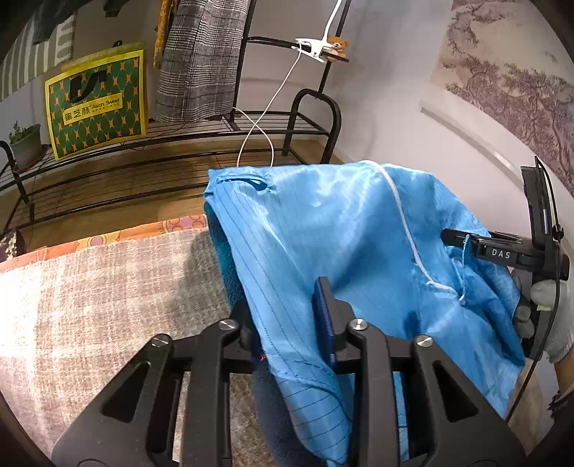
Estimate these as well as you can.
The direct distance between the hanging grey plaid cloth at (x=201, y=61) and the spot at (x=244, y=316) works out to 518 millimetres.
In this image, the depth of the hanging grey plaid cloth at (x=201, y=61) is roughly 358 millimetres.
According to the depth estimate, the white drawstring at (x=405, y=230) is 180 millimetres from the camera.
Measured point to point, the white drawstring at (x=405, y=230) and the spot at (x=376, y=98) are 1085 millimetres apart.
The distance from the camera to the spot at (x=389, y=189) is 178 millimetres.
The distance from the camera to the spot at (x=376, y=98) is 948 millimetres.
